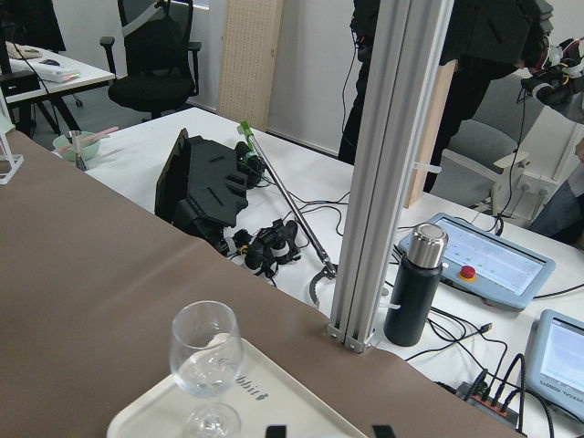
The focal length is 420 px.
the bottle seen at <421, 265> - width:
6.5 cm.
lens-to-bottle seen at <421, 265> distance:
69.6 cm.
